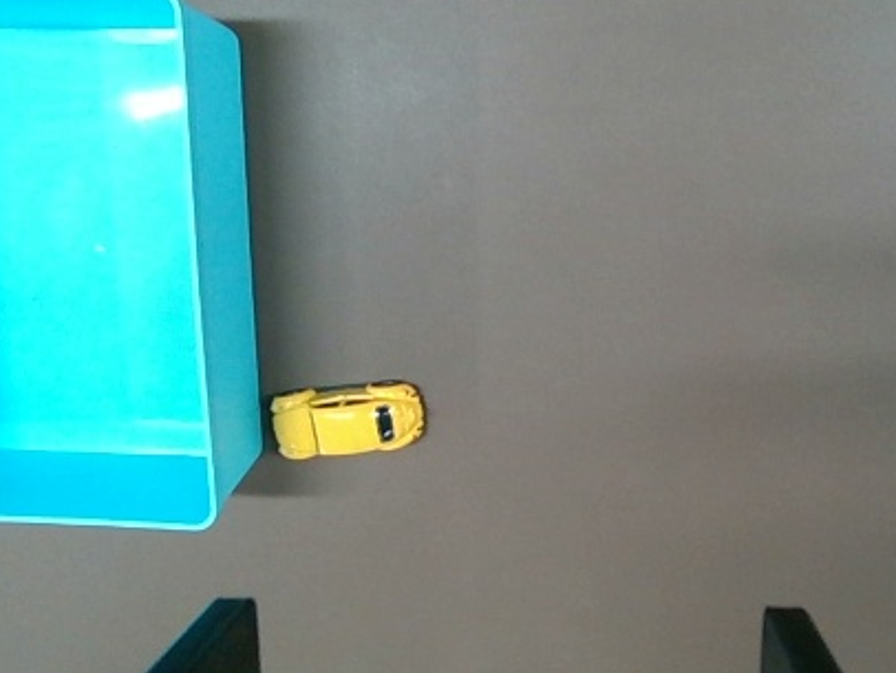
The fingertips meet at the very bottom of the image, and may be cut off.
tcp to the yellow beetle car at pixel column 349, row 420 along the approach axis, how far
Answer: Approximately 0.419 m.
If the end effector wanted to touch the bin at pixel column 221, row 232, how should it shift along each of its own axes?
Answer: Move 0.207 m to the left, 0.091 m up and 0.384 m forward.
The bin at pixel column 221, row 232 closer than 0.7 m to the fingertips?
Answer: yes
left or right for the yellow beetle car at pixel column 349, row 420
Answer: The answer is left.
